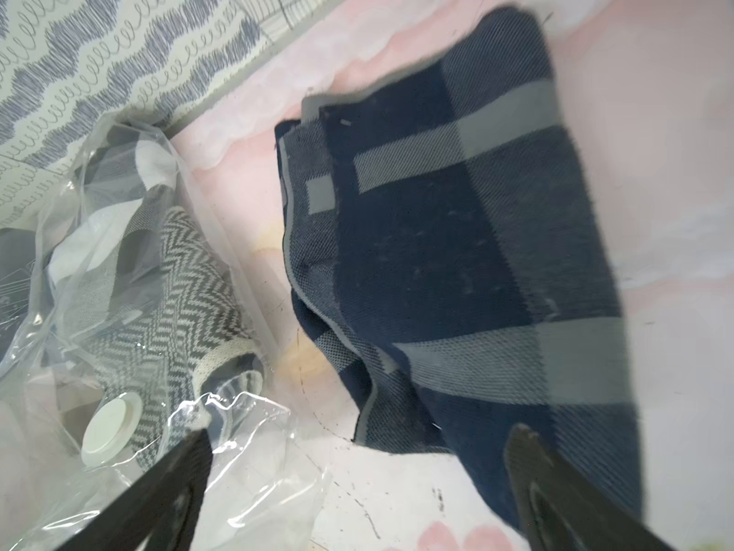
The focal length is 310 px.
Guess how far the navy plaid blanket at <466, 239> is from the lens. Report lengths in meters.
The camera is 0.19 m from the navy plaid blanket at <466, 239>.
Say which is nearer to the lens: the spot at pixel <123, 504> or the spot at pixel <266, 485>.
That's the spot at pixel <123, 504>.
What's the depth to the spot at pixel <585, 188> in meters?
Around 0.18 m.
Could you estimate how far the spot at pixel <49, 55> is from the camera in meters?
Estimated at 0.32 m.
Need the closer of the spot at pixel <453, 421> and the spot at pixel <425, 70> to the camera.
The closer one is the spot at pixel <453, 421>.
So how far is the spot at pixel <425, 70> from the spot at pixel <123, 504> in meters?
approx 0.28 m
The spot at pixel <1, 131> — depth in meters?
0.39 m, roughly.
